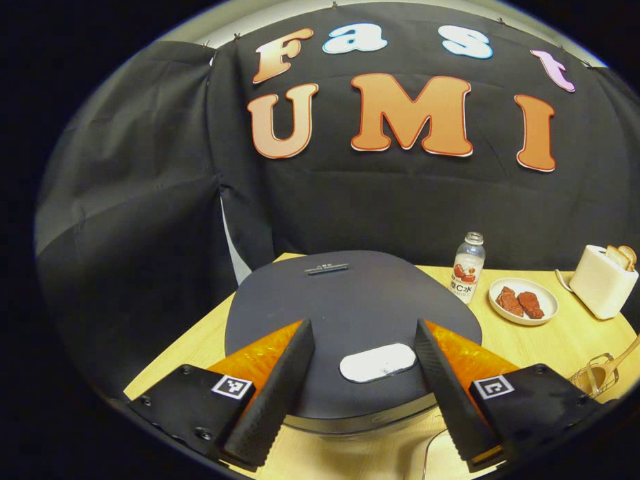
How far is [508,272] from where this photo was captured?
50.1 cm

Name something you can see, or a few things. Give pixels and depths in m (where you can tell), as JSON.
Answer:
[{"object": "rice cooker", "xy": [346, 301], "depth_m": 0.186}, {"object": "spoon", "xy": [633, 340]}, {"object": "white oval button", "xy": [377, 362], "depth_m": 0.116}]

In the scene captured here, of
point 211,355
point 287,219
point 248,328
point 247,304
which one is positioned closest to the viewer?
point 248,328

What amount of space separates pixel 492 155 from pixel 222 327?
2.891 ft

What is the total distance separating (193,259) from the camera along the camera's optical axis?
84.7cm

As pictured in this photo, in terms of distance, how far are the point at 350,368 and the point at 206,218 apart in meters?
0.958

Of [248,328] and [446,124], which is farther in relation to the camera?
[446,124]

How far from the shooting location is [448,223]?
1.931 feet

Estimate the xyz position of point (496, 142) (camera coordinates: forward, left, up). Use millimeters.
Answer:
(423, -490, 333)

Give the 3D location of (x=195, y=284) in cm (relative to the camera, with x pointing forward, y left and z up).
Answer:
(86.0, 56.9, -21.9)

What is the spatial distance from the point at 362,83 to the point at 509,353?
86.4 cm

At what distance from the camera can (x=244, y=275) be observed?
3.685 ft

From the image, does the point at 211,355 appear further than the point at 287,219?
No

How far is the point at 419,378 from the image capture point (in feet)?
0.322

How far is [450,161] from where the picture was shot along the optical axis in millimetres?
512

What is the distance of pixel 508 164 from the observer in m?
0.432

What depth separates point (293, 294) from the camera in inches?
8.10

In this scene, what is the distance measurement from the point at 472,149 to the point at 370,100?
34.4 cm
